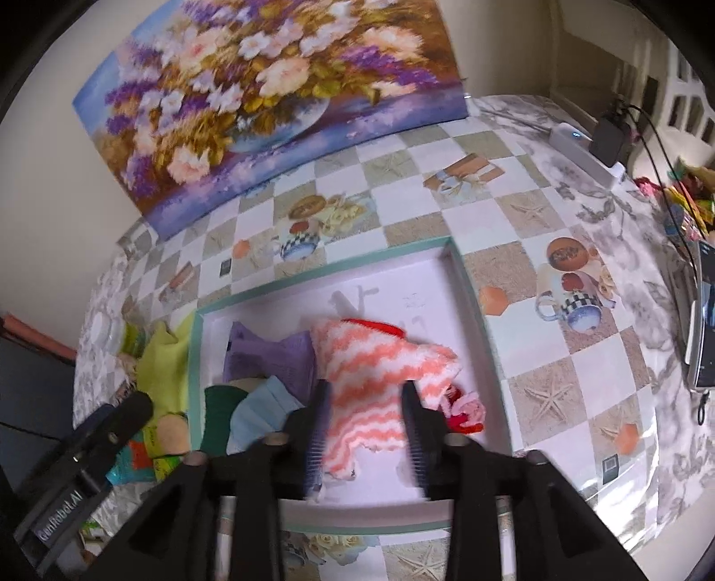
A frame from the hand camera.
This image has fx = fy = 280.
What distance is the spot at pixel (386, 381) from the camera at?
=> ~0.167 m
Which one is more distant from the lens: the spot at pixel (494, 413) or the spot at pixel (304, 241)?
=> the spot at pixel (304, 241)
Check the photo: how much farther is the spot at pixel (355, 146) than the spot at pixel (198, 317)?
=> ~0.069 m
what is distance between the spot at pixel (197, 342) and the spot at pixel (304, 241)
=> ~0.172 m
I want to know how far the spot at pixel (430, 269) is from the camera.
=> ~0.249 m
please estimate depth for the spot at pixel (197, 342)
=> ~0.274 m
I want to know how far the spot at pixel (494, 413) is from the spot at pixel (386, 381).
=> ~0.097 m
